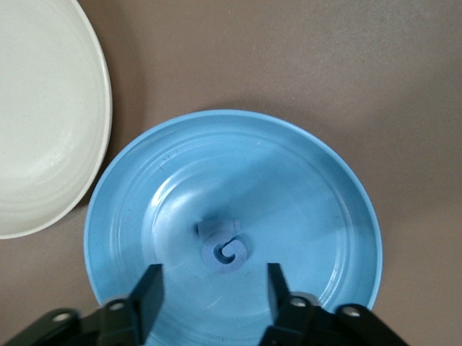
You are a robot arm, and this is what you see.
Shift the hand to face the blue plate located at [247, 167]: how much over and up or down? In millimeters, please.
22 mm right, then 60 mm up
